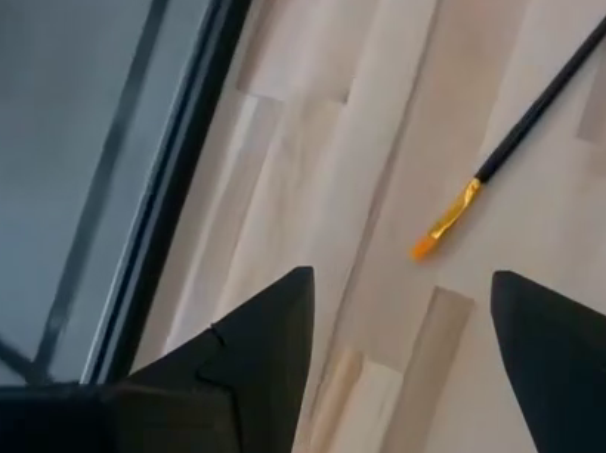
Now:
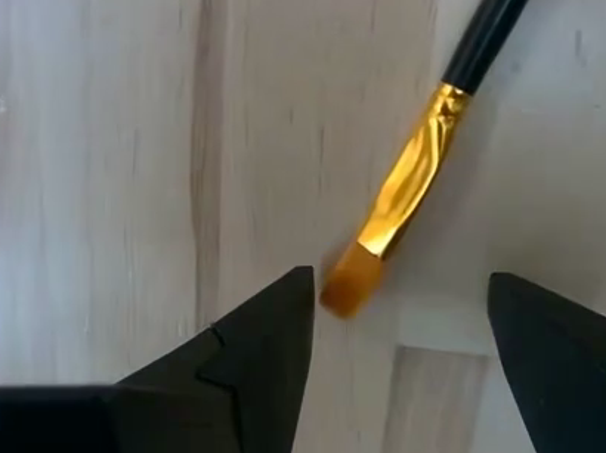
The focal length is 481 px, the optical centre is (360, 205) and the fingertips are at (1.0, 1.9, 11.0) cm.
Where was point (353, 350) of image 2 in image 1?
[413, 283]
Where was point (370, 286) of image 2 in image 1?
[430, 252]
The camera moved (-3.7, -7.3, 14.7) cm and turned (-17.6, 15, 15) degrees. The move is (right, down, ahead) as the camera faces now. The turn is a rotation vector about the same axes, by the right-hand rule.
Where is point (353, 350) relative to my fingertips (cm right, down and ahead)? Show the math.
In image 1: (413, 283)
Lens distortion: small
With the camera's turn undone = (413, 283) rotated by (17.6, -15, -15) degrees = (286, 135)
Parallax in y = 135 − 350 = -215 px
Pixels from centre = 135 − 205 = -70 px
Depth = (focal length × move down − pixels from centre × move ahead) / parallax = (481 × (-7.3) − (-70) × 14.7) / (-215) = (-3511.3 − (-1029)) / (-215) = -2482.3 / (-215) = 11.5 cm
Right of the camera = (x − centre x) × depth / focal length = (353 − 360) × 11.5 / 481 = -0.2 cm
Down from the camera = (y − centre y) × depth / focal length = (350 − 205) × 11.5 / 481 = 3.5 cm
From the fingertips = (right, down, depth) − fingertips = (-0.2, 3.5, 11.5) − (1.0, 1.9, 11.0) = (-1.2, 1.6, 0.5) cm
Between the fingers? maybe
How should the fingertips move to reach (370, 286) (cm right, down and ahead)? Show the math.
In image 1: (430, 252)
Lens distortion: small
With the camera's turn undone = (430, 252) rotated by (17.6, -15, -15) degrees = (294, 100)
Parallax in y = 100 − 286 = -186 px
Pixels from centre = 100 − 205 = -105 px
Depth = (focal length × move down − pixels from centre × move ahead) / parallax = (481 × (-7.3) − (-105) × 14.7) / (-186) = (-3511.3 − (-1543.5)) / (-186) = -1967.8 / (-186) = 10.6 cm
Right of the camera = (x − centre x) × depth / focal length = (370 − 360) × 10.6 / 481 = 0.2 cm
Down from the camera = (y − centre y) × depth / focal length = (286 − 205) × 10.6 / 481 = 1.8 cm
From the fingertips = (right, down, depth) − fingertips = (0.2, 1.8, 10.6) − (1.0, 1.9, 11.0) = (-0.8, -0.1, -0.4) cm
Between the fingers? yes
